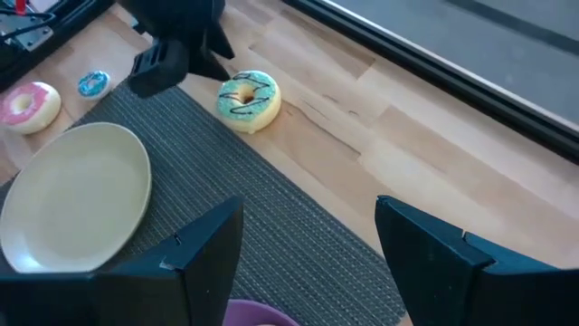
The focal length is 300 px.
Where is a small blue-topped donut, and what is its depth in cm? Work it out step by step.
Position in the image: (250, 96)
Opposite edges: (223, 121), (275, 81)
Span in pixels = √((275 − 223)² + (121 − 81)²) = 66 px
Physical span ≈ 8.0 cm
Depth = focal length × physical span ÷ span in pixels = 300 × 8.0 ÷ 66 = 36.4 cm
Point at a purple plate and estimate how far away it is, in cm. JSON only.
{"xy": [248, 312], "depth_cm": 29.2}
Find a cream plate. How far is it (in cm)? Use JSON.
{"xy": [77, 198], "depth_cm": 37.1}
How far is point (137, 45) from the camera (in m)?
0.47
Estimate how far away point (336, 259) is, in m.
0.30
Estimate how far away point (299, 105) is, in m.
0.38
